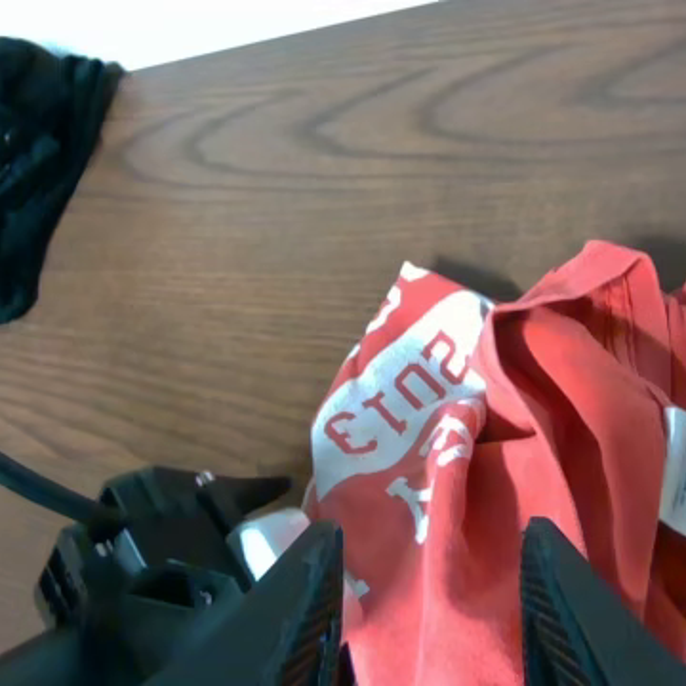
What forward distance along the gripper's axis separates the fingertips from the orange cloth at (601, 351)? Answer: Looks like 11 cm.
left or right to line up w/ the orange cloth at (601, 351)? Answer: I'm going with right.
